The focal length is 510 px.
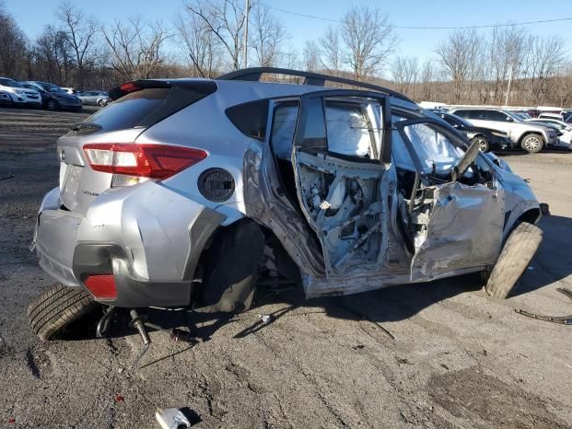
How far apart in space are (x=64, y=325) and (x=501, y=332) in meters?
3.23

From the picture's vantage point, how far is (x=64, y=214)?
3.20 meters

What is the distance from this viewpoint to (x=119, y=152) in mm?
2886

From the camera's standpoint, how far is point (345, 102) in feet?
12.8

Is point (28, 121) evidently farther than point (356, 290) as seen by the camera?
Yes

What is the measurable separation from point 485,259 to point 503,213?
0.46 meters

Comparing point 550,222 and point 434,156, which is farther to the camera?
point 550,222

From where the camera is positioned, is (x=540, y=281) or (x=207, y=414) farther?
(x=540, y=281)

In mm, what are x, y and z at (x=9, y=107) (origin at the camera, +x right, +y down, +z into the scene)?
(-15321, -5950, 28265)

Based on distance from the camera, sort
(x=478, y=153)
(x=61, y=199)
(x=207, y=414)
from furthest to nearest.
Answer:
(x=478, y=153) > (x=61, y=199) > (x=207, y=414)

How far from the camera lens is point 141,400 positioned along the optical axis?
2837 millimetres

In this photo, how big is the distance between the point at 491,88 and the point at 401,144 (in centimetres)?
6195

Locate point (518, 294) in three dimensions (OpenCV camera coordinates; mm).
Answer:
(2271, 780, 4974)

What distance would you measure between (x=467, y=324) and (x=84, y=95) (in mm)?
48770

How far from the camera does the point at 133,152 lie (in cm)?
286

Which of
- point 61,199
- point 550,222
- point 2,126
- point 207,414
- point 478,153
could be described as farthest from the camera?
point 2,126

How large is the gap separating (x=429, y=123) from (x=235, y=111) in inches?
82.0

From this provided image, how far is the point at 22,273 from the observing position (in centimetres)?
457

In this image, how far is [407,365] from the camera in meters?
3.40

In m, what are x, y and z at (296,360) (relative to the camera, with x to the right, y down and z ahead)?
(0.07, 0.97, 3.38)

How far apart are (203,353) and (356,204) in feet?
5.14

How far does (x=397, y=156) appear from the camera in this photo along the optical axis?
173 inches

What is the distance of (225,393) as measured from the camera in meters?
2.96
